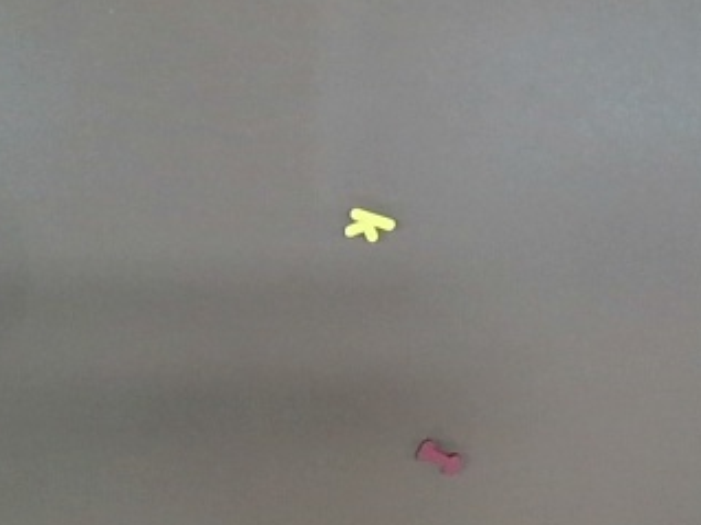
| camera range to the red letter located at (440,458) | 648mm |
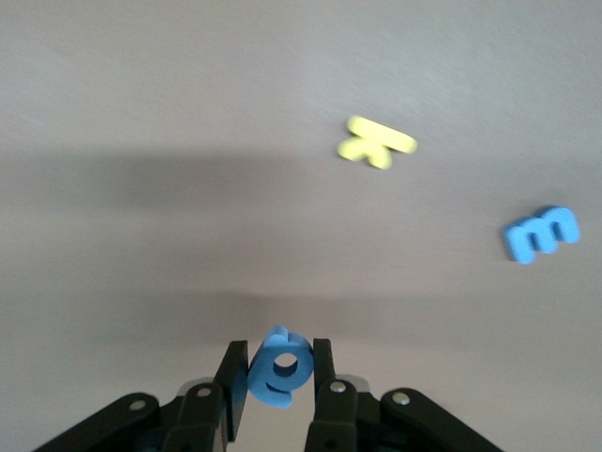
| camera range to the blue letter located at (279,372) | 152mm |
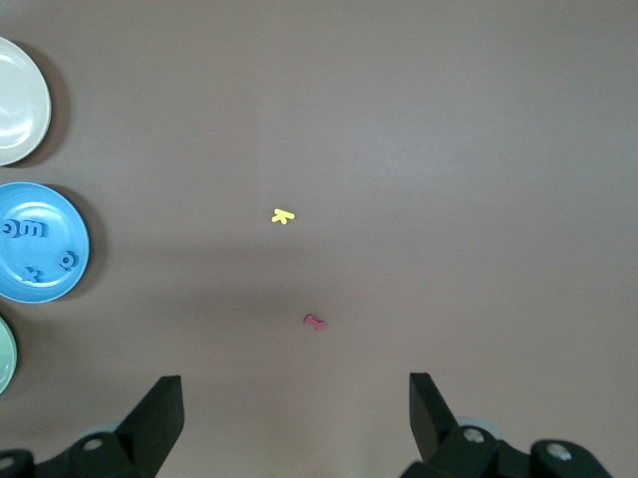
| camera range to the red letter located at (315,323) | 649mm |
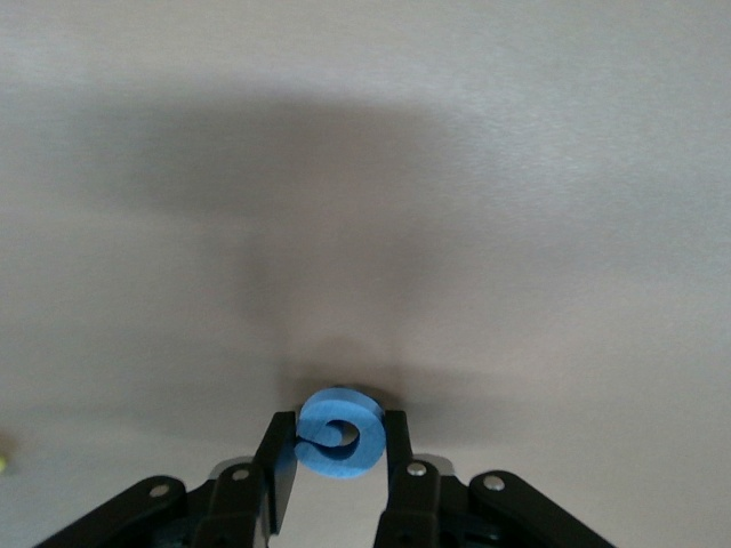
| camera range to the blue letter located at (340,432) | 151mm |
